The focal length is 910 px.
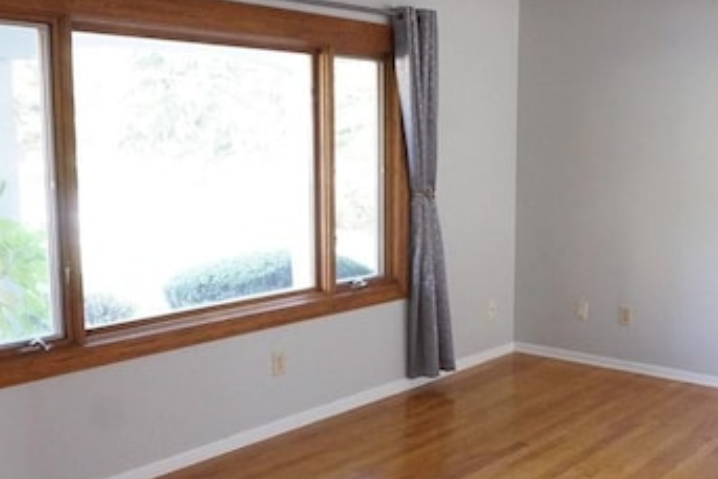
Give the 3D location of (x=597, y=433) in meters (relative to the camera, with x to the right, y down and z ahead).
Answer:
(1.18, 0.96, 4.42)

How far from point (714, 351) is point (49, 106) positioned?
150 inches

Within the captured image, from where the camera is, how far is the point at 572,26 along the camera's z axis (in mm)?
5638

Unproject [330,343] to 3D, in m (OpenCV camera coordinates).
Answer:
(-0.14, 0.54, 4.77)

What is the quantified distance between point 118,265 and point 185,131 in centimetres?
70

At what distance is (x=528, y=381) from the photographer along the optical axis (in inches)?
213

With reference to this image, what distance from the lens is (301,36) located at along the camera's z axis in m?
4.47

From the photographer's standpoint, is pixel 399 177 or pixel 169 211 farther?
pixel 399 177

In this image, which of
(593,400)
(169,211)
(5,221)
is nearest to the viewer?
(5,221)

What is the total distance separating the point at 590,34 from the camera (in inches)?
219

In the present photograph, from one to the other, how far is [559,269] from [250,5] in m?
2.74

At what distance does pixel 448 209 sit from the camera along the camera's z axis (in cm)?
548

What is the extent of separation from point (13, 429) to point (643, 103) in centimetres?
384

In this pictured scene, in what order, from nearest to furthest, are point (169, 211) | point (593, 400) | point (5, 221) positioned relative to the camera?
point (5, 221) → point (169, 211) → point (593, 400)

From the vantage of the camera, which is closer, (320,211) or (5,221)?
(5,221)

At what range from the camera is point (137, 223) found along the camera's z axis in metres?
4.06

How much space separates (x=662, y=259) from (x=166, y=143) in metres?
2.99

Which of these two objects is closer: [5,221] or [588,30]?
[5,221]

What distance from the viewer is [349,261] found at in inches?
198

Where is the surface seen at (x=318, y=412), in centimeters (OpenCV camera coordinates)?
(-21, 89, 470)

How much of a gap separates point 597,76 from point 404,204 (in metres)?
1.51

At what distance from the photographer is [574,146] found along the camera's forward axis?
572 centimetres

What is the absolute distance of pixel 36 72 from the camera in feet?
11.8
